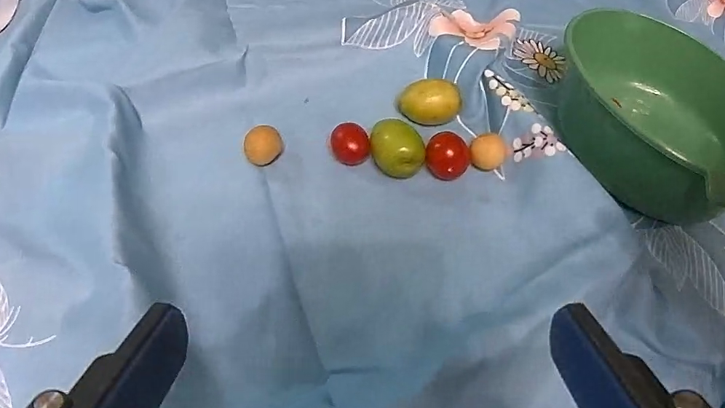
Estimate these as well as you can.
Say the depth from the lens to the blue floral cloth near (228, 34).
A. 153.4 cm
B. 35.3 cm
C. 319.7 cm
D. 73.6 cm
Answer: B
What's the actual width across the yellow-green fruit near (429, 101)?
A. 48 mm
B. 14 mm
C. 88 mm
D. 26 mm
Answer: A
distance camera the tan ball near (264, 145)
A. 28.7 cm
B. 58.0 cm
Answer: A
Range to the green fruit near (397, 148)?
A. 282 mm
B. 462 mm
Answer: A
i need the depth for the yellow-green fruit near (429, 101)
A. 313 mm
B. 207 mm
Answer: A
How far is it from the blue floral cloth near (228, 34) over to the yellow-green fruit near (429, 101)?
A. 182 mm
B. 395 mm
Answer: A
